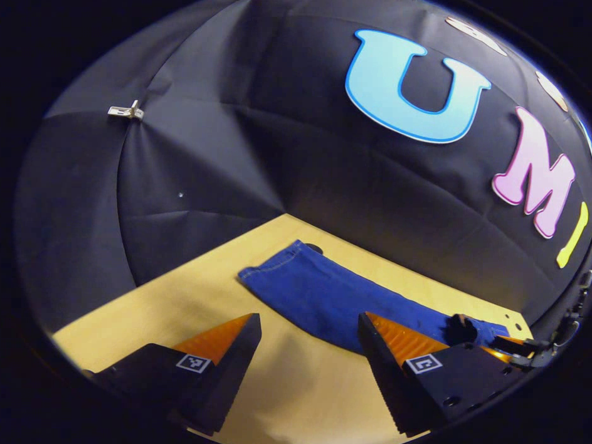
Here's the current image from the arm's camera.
[request] Okay, the spot at pixel (476, 270) versus the spot at pixel (285, 298): which one's closer to the camera?
[reply] The spot at pixel (285, 298).
[request] Work out how far the cuffs @ (278, 263) is from the spot at pixel (263, 251). Give it in centimetres. Roughly is fine.
[reply] Approx. 5 cm.
[request] Between the spot at pixel (476, 270) and the spot at pixel (153, 246), what's the distance (centimetres)? Roughly is fine.
[reply] Approx. 95 cm.
[request] Tell me the distance between the camera and the cuffs @ (278, 263). Give it in centimetres. Roughly is fine.
[reply] Approx. 38 cm.
[request] Can you tell me whether the spot at pixel (263, 251) or the spot at pixel (185, 336) is closer to the camera?
[reply] The spot at pixel (185, 336).
[request] Give the depth of the spot at pixel (153, 246) relative to the camera. Give it in centimetres. Roughly is fine.
[reply] Approx. 47 cm.
[request] Camera-to-spot at pixel (205, 341) range (centimetres)? Roughly is fine.
[reply] Approx. 10 cm.
[request] Camera-to-spot at pixel (372, 219) range (centimetres)? Roughly is fine.
[reply] Approx. 49 cm.
